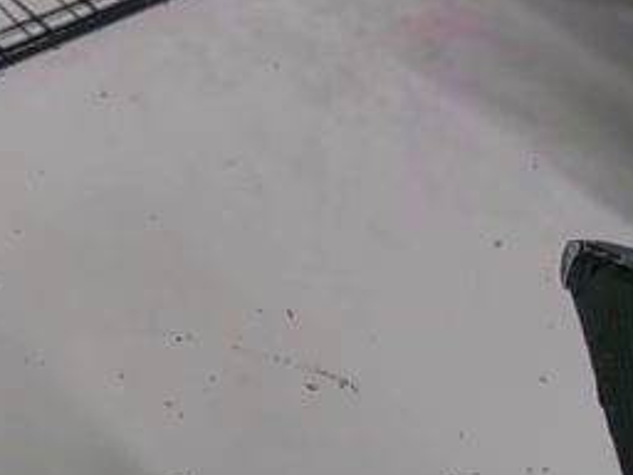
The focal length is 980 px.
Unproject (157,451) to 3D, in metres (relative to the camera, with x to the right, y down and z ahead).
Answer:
(-0.024, 0.032, 0.145)

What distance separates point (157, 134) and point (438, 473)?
8.1cm

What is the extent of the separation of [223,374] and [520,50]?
12.2 cm

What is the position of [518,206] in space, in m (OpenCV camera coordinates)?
(0.039, -0.006, 0.202)

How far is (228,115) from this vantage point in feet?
0.647

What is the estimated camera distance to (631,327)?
9.8 centimetres

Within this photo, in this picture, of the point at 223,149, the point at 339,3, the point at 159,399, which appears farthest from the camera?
the point at 339,3

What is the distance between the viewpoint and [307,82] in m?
0.210

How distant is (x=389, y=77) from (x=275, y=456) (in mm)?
99

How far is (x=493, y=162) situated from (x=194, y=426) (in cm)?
9.2

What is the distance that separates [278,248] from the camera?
7.00 inches

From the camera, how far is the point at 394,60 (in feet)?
0.732

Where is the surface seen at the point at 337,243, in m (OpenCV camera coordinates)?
(0.003, 0.001, 0.183)

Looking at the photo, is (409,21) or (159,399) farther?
(409,21)

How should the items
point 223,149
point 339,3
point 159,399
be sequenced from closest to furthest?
point 159,399 < point 223,149 < point 339,3

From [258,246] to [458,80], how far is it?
0.073 metres

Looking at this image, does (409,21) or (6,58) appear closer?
(6,58)

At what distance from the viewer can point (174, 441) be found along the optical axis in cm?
14.7

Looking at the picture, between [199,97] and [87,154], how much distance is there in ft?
0.097

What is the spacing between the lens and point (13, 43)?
0.194 m

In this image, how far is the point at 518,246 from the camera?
195 millimetres

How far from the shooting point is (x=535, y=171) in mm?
211
